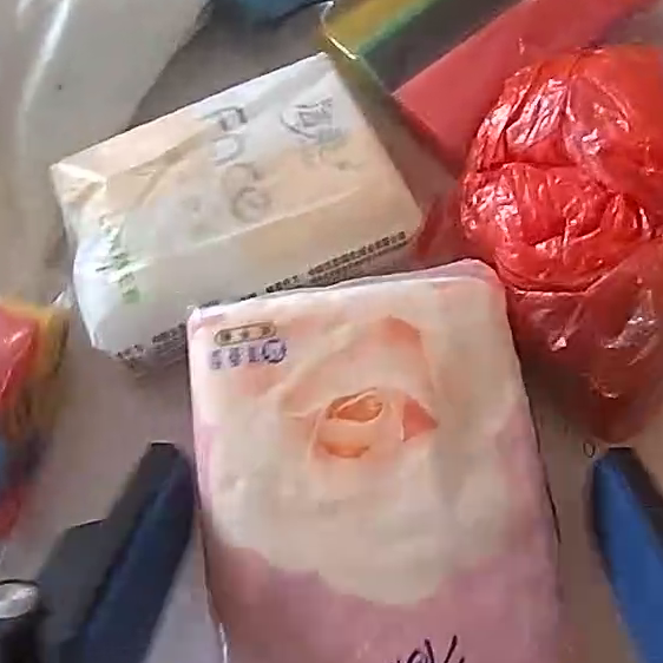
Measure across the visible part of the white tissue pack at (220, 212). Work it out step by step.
Actual size ≈ 6.5 cm
Endpoints: (73, 276), (382, 144)
Size in the image = √((382 - 73)² + (276 - 144)²) = 336 px
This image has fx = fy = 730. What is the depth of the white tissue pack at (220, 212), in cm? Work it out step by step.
Depth = focal length · actual size / size in the image = 730 · 6.5 / 336 = 14.1 cm
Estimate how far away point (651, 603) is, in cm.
8.5
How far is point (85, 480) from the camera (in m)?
0.13
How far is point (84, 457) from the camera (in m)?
0.13
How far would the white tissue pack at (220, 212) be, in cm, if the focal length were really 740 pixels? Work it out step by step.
Depth = focal length · actual size / size in the image = 740 · 6.5 / 336 = 14.3 cm
